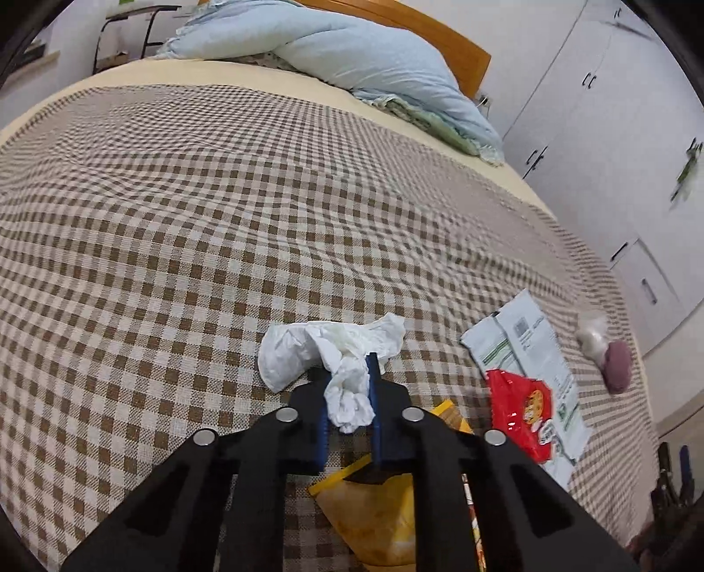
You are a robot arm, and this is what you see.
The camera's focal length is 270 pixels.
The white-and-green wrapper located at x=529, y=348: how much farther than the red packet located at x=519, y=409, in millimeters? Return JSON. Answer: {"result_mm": 68}
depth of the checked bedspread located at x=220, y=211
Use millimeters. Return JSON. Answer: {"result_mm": 155}
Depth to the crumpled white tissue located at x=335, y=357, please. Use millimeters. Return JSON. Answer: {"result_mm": 106}
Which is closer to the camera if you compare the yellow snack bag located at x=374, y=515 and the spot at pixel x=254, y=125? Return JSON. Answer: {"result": "yellow snack bag located at x=374, y=515"}
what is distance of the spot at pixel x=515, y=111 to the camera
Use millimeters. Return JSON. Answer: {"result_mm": 1315}
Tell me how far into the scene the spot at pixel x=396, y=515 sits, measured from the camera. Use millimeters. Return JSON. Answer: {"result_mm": 76}
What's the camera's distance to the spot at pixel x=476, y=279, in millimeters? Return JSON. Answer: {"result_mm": 226}
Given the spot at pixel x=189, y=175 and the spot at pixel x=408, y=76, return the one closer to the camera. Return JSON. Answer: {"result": "spot at pixel x=189, y=175"}
